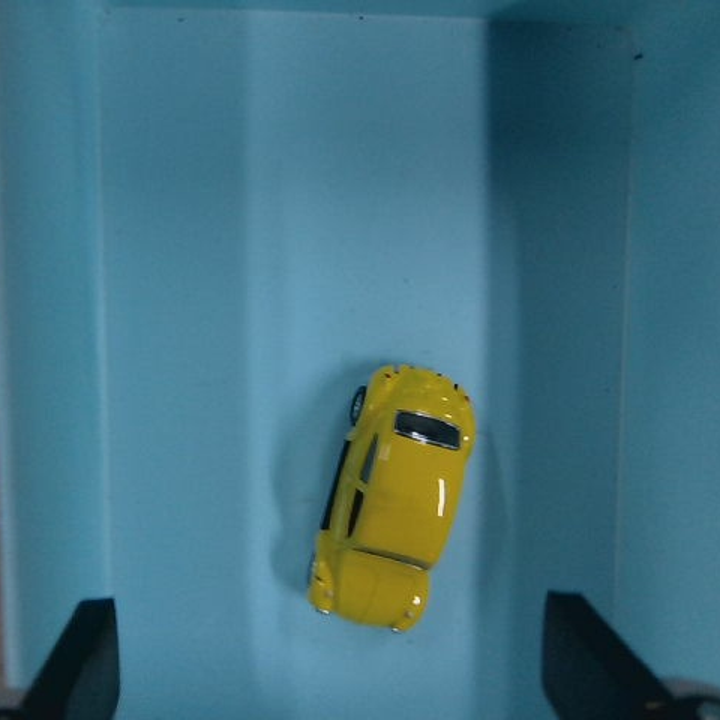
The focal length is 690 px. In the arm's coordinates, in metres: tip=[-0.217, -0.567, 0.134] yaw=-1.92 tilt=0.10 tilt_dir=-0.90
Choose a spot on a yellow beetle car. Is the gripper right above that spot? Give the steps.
Yellow beetle car: pixel (396, 491)
Going straight down, the gripper lands at: (289, 497)
Offset right in the picture: about 0.038 m
Offset up in the picture: about 0.010 m
Picture right, in the arm's axes = (cos(yaw), sin(yaw)) = (cos(-1.92), sin(-1.92)) = (-0.342, -0.940)
Picture up, in the arm's axes = (-sin(yaw), cos(yaw)) = (0.940, -0.342)
Move = offset right * picture right + offset up * picture up = 0.038 * (-0.342, -0.940) + 0.010 * (0.940, -0.342) = (-0.004, -0.039) m
New position = tip + move = (-0.217, -0.567) + (-0.004, -0.039) = (-0.221, -0.606) m
Length of the move = sqrt((-0.004)^2 + (-0.039)^2) = 0.039 m
Lined up (within 0.02 m)? 0.039 >= 0.02, so no
